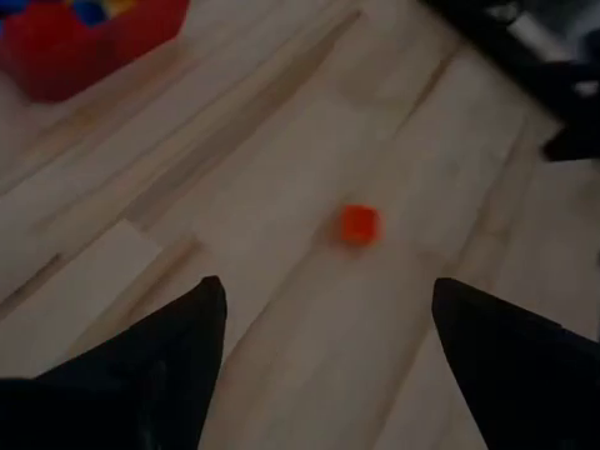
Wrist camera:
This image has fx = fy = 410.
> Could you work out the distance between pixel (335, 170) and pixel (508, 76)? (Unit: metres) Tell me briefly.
Going straight from pixel (335, 170) to pixel (508, 76) covers 0.382 m.
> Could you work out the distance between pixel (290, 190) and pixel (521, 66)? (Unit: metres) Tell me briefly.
Going straight from pixel (290, 190) to pixel (521, 66) covers 0.450 m.
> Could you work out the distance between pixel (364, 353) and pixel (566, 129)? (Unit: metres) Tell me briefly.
Going straight from pixel (364, 353) to pixel (566, 129) covers 0.272 m.
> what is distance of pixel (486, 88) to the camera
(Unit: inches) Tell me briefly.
Pixel (486, 88) lies at roughly 23.0 in from the camera.
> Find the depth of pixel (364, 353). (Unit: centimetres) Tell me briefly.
From the viewpoint of this photo, pixel (364, 353) is 35.3 cm away.
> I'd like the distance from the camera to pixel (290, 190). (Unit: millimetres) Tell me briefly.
In camera coordinates, pixel (290, 190) has a depth of 391 mm.
